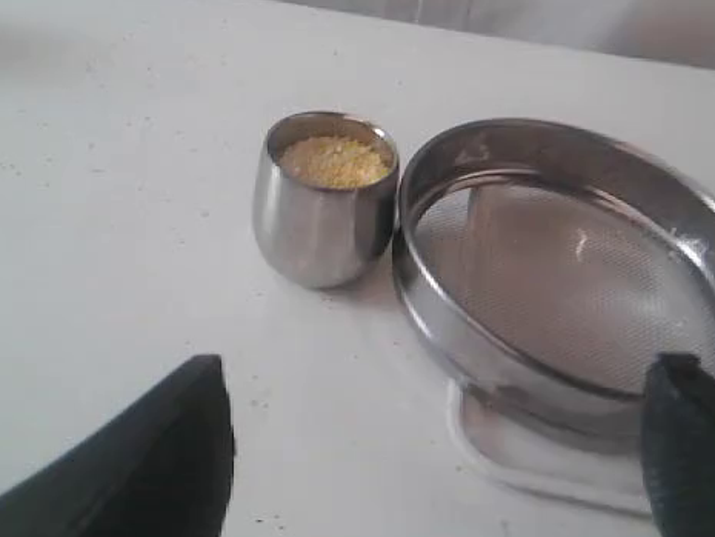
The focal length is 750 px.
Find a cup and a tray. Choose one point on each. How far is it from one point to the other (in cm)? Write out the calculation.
Cup: at (323, 226), depth ≈ 37.2 cm
Tray: at (531, 463), depth ≈ 34.8 cm
Gap in the image plane ≈ 14.6 cm
Depth gap = 37.2 - 34.8 = 2.4 cm
Distance = √(gap in the image plane² + depth gap²) = √(14.6² + 2.4²) = 14.8 cm
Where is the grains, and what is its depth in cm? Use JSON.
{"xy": [334, 160], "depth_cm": 40.4}
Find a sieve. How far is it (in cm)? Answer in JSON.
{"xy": [531, 368], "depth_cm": 32.6}
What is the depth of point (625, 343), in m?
0.404
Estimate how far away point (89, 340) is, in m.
0.356
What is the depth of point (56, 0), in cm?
59.0
